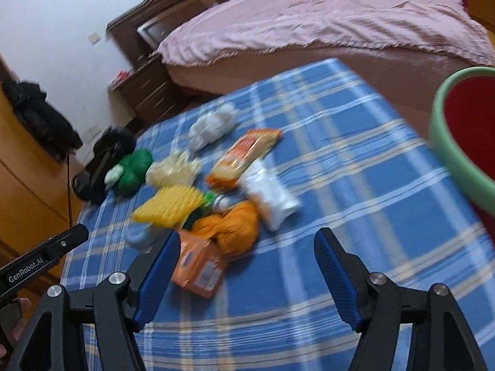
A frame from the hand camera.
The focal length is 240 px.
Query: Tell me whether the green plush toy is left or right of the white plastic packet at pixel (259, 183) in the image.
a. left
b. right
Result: a
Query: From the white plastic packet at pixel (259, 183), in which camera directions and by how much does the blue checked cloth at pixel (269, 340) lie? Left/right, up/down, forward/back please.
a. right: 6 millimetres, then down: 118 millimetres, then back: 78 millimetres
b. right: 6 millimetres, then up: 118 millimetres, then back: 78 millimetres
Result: a
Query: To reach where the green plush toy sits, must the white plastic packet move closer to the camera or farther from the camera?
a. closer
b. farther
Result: b
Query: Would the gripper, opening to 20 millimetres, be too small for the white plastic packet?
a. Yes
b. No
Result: a
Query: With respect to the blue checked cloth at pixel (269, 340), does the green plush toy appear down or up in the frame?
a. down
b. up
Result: b
